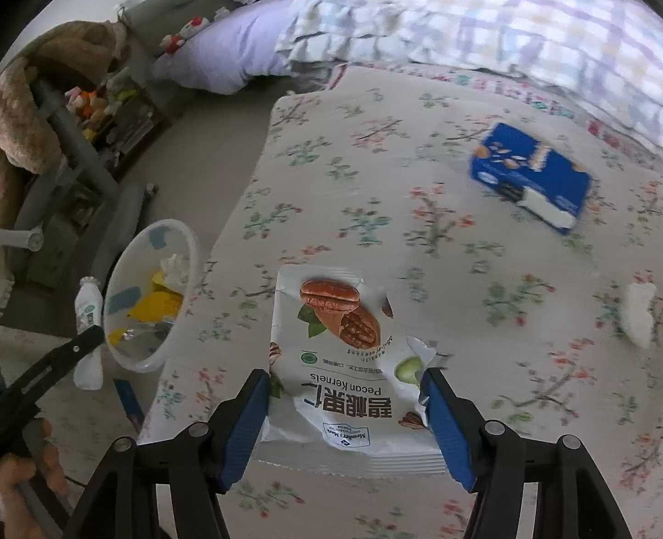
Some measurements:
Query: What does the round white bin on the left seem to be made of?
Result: The bin seems to be made of plastic.
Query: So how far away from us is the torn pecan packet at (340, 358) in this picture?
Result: 4in
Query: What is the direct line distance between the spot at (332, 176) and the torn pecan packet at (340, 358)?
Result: 7in
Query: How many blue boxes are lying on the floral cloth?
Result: There is one blue box on the floral cloth.
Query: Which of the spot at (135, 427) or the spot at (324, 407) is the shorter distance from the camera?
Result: the spot at (324, 407)
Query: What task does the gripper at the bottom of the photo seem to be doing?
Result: It seems to be picking up a white packet of pecan kernels from the bed, perhaps to tidy up.
